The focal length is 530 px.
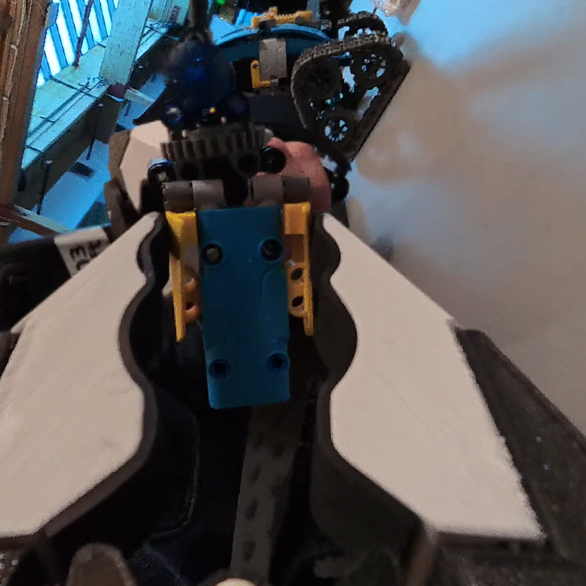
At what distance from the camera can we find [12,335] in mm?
87

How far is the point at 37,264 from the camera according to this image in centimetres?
26.4

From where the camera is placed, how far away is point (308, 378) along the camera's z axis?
0.962 ft

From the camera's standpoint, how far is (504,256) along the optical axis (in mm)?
218

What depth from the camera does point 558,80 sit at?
9.19 inches

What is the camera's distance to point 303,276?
149 millimetres

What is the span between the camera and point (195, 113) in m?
0.13

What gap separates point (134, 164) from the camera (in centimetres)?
21.4

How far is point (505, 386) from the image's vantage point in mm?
86
